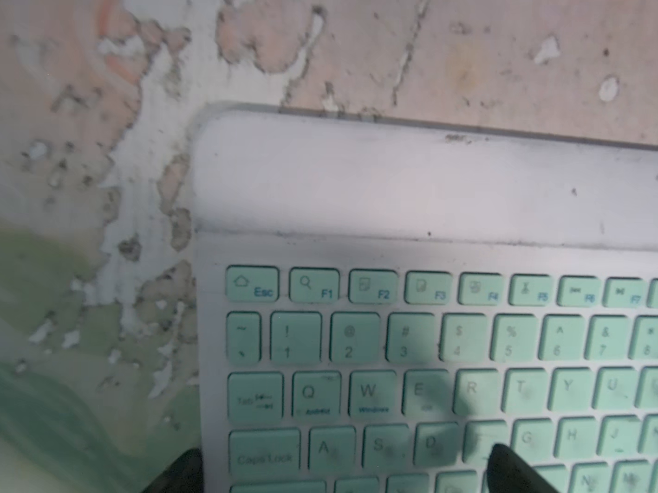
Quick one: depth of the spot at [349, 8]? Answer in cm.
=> 8.0 centimeters
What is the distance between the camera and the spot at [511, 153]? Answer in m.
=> 0.084 meters
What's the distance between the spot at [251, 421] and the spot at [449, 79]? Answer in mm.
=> 100 millimeters
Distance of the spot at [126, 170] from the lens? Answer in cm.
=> 8.2 centimeters
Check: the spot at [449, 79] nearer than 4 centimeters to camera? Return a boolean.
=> False
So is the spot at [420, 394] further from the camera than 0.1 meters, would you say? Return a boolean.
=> False
